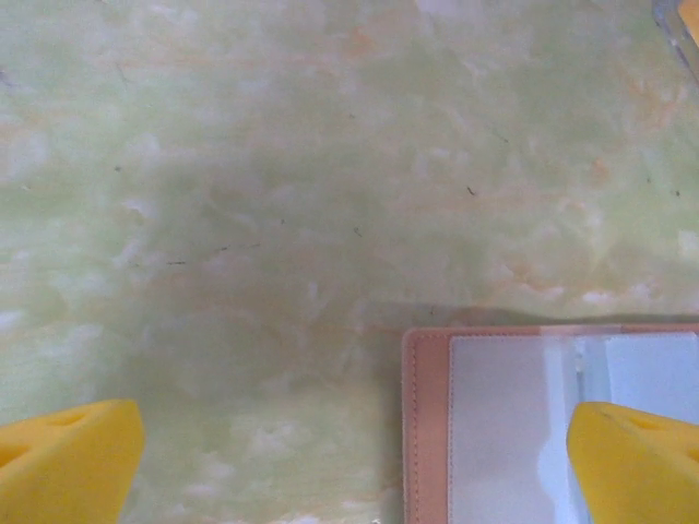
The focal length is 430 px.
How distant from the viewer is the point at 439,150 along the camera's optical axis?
181mm

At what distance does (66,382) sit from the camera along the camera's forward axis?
0.141m

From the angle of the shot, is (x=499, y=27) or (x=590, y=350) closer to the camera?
(x=590, y=350)

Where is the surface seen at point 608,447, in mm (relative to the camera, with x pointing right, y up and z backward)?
(49, -35, -80)

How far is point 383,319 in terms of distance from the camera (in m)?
0.165

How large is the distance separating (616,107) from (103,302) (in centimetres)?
23.6

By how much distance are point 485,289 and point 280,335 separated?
8.5cm

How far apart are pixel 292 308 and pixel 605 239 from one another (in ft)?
0.467

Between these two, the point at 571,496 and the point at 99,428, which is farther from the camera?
the point at 571,496

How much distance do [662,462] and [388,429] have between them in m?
0.104

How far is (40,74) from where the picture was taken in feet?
0.501

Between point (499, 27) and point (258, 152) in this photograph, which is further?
point (499, 27)

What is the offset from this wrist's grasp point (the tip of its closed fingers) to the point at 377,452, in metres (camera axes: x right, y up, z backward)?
(0.009, -0.041, -0.062)

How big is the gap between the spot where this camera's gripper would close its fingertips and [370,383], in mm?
68

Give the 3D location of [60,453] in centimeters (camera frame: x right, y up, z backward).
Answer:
(-4.7, -3.2, -7.0)

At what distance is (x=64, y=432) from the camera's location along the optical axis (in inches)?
2.90

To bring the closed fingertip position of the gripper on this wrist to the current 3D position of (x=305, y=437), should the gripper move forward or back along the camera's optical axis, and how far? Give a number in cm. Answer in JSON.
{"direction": "forward", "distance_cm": 5.8}

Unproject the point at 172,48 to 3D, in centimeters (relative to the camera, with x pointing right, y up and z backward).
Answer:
(-6.8, 8.2, -16.4)

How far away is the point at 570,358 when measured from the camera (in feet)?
0.568

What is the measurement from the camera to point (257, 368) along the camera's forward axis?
15.3 centimetres

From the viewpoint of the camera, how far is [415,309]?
0.169 m

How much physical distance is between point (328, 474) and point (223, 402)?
0.150 feet

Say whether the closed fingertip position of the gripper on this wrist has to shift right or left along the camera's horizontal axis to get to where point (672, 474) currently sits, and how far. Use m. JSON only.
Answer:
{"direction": "right", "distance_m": 0.048}

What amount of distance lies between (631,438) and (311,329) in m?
0.106

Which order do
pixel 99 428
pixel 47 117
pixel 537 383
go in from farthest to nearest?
pixel 537 383 > pixel 47 117 > pixel 99 428

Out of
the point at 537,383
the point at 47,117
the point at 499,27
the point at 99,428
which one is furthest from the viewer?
the point at 499,27

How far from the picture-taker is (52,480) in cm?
6.8
